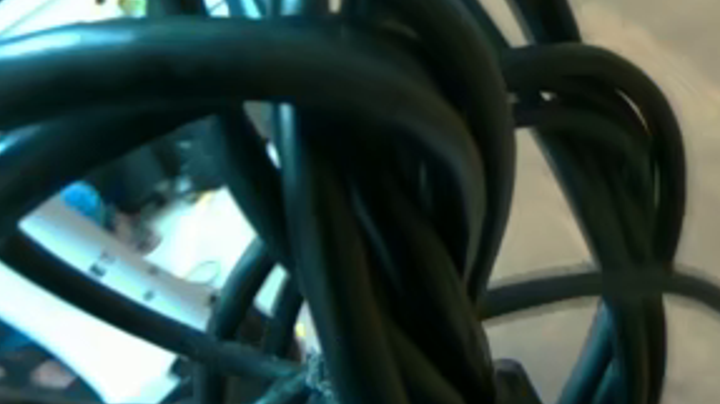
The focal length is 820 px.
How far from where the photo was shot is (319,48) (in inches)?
2.72

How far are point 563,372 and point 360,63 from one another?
0.48 m

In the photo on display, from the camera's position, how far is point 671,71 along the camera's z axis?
0.72 meters

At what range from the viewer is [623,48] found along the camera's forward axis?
80.5cm

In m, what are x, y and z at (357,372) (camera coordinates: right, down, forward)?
(0.000, 0.015, 0.075)

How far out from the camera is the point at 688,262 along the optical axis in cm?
52.8

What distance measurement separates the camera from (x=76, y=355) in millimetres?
451

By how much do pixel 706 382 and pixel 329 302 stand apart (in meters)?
0.44

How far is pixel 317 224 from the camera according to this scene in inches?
2.99

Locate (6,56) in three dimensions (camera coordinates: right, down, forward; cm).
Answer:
(-2.8, -1.2, 6.6)

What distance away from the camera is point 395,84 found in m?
0.07

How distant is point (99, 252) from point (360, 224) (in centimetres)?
38.3

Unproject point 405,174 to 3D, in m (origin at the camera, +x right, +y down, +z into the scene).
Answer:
(0.005, -0.003, 0.080)

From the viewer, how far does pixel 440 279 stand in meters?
0.08

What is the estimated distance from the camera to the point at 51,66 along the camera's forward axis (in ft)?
0.22
